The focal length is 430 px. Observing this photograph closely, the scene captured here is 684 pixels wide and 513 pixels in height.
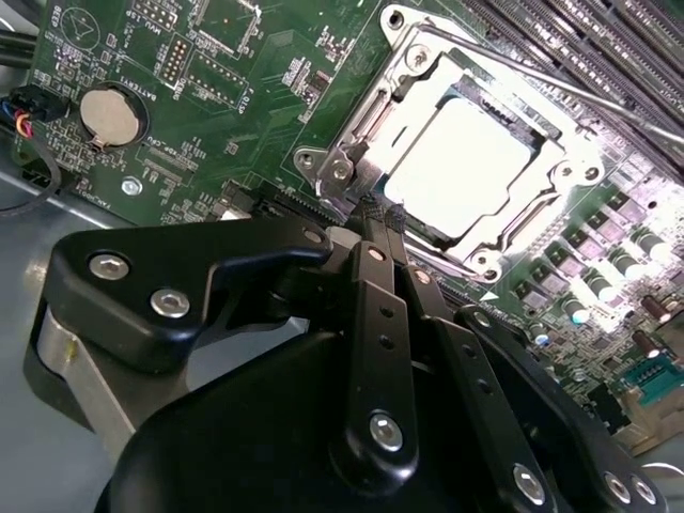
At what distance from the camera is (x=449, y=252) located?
173mm

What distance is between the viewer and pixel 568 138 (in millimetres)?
153

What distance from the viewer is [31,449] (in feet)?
0.783

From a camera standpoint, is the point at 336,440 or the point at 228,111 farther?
the point at 228,111

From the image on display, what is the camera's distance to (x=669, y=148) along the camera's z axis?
154mm

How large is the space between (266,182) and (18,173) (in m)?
0.094

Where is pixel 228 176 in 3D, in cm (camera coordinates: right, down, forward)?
(-4.3, -3.0, 16.3)

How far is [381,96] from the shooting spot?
0.142m

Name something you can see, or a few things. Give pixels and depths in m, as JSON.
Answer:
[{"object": "thin locking lever rod", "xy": [575, 92], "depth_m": 0.143}, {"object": "coin battery", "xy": [110, 114], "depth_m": 0.146}, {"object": "cpu cover", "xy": [371, 112], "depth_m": 0.145}]

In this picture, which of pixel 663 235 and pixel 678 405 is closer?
pixel 663 235

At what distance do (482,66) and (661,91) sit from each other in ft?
0.208

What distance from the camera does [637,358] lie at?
21.1 cm

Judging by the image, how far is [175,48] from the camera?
0.140 meters

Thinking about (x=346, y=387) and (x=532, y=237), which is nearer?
(x=346, y=387)

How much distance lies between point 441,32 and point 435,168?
0.144ft

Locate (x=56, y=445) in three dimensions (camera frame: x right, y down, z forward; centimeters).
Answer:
(-16.3, 11.0, 24.1)

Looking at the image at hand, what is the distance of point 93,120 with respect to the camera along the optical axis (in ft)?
0.482

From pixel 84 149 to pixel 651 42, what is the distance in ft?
0.656
